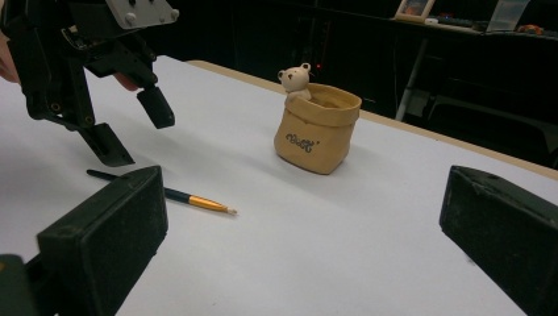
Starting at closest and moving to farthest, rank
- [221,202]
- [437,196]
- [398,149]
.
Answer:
1. [221,202]
2. [437,196]
3. [398,149]

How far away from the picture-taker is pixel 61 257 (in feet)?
0.17

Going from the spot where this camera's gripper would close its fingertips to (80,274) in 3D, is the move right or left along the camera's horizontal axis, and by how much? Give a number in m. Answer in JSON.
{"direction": "left", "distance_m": 0.046}

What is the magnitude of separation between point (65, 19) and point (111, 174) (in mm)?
132

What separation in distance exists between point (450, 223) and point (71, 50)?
0.810 feet

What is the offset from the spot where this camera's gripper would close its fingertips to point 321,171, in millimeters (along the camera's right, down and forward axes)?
(37, 9, 193)

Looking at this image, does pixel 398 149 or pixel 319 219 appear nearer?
pixel 319 219

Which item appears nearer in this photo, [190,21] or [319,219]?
[319,219]

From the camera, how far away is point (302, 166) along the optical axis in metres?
0.31

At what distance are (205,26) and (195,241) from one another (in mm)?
1501

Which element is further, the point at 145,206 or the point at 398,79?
the point at 398,79

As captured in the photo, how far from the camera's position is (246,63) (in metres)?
1.74

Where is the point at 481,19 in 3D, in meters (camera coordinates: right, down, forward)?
(0.947, -0.647, 1.327)

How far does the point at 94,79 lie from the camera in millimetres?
485

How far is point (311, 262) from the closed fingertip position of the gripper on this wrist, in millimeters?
122

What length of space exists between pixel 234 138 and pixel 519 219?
318mm

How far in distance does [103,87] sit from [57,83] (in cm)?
31.0

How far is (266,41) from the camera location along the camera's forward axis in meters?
1.65

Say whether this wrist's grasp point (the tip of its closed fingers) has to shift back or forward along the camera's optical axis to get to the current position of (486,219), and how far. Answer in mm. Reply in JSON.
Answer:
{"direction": "back", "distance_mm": 42}

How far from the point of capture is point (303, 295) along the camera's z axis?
187mm

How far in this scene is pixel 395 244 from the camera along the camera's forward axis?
23.3 cm

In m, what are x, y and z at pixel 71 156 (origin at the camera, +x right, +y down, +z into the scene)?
(-0.214, -0.001, 0.293)

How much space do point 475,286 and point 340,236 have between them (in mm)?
101

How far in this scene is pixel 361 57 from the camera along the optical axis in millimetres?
1968

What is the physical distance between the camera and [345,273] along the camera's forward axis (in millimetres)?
206

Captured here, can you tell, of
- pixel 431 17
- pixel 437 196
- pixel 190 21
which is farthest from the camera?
pixel 190 21

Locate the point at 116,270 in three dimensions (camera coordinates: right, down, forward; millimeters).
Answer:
(-36, 25, 63)
